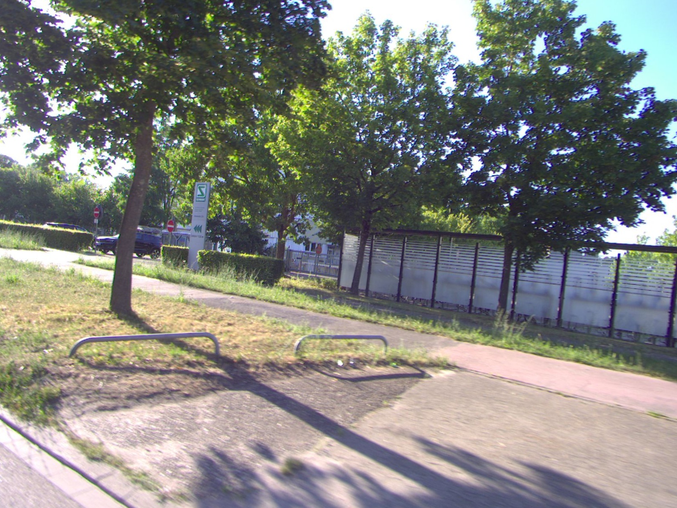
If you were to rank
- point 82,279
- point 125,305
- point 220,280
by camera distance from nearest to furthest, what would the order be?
1. point 125,305
2. point 82,279
3. point 220,280

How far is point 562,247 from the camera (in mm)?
11452

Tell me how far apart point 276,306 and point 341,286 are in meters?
8.59

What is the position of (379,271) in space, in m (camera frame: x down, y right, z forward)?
(0.73, 1.77, 18.19)

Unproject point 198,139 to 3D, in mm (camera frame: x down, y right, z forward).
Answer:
(-1860, -2385, 7077)

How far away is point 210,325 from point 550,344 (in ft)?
22.7

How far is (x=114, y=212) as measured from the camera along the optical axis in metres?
49.7

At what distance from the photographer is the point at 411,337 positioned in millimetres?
8478

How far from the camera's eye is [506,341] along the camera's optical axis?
8.52 meters

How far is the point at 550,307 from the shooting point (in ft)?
48.5

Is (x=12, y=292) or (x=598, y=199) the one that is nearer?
(x=12, y=292)

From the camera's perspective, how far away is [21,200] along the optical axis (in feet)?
202

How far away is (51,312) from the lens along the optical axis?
6.88 meters

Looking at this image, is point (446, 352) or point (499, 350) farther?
point (499, 350)

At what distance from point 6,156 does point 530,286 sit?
3571 inches

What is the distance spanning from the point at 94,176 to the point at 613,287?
1504 cm

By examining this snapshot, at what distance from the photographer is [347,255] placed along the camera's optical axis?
1911 cm

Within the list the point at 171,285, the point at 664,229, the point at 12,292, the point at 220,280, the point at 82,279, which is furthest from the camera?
the point at 664,229

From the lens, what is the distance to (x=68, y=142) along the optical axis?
674cm

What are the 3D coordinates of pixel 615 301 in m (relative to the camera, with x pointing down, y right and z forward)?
(1.49, 9.07, 13.85)

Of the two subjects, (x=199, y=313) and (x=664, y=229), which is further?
(x=664, y=229)

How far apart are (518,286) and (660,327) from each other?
4.24m

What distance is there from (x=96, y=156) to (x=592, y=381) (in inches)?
357
